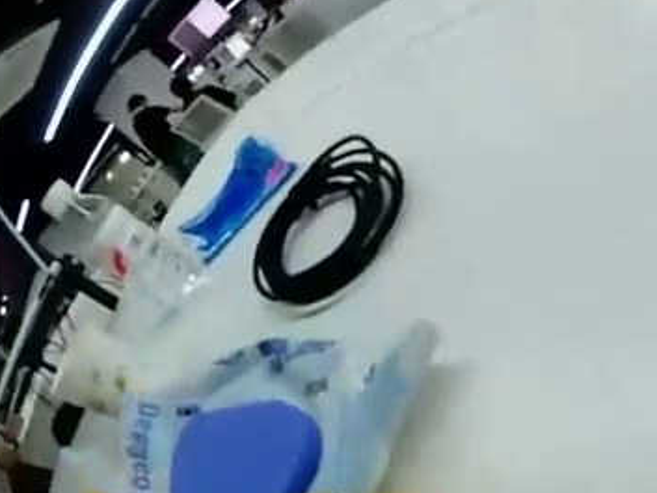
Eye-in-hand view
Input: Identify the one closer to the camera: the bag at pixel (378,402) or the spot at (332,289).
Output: bag at pixel (378,402)
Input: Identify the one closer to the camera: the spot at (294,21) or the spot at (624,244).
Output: spot at (624,244)
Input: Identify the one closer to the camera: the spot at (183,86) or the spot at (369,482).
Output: spot at (369,482)
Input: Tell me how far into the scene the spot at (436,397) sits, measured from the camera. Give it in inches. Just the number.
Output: 4.7
